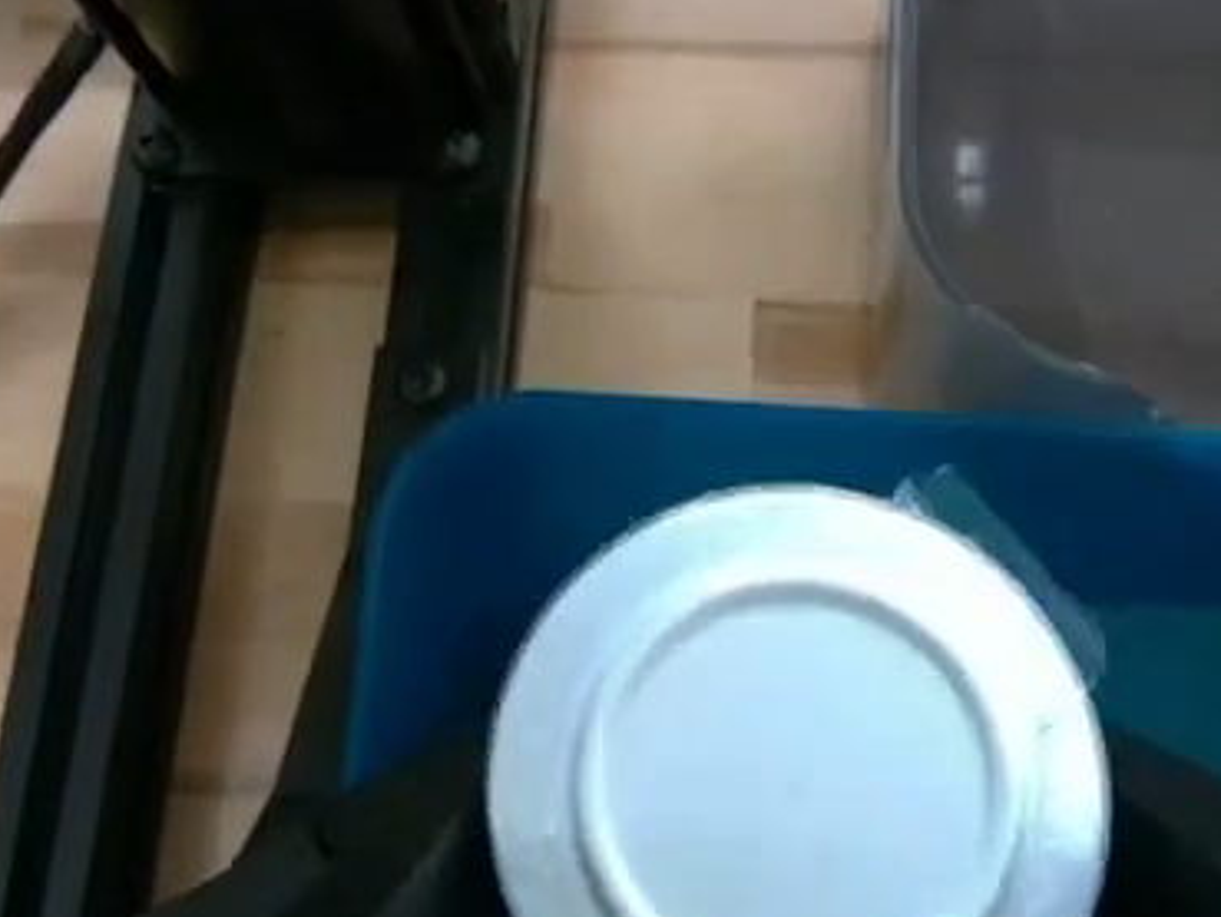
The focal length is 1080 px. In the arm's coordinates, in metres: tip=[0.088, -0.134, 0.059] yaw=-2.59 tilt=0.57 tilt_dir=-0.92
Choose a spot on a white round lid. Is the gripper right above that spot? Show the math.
White round lid: at (799, 792)
Where the gripper would land: (764, 726)
Offset right in the image ≈ 0.002 m
Offset up in the image ≈ -0.007 m
Image right, in the arm's axes = (cos(yaw), sin(yaw)) = (cos(-2.59), sin(-2.59)) = (-0.852, -0.524)
Image up, in the arm's axes = (-sin(yaw), cos(yaw)) = (0.524, -0.852)
Move = offset right × image right + offset up × image up = 0.002 × (-0.852, -0.524) + (-0.007) × (0.524, -0.852) = (-0.005, 0.005) m
Target = tip + move = (0.088, -0.134) + (-0.005, 0.005) = (0.083, -0.129) m
Length of the move = √((-0.005)² + 0.005²) = 0.007 m
Lined up (within 0.02 m)? 0.007 < 0.02, so yes
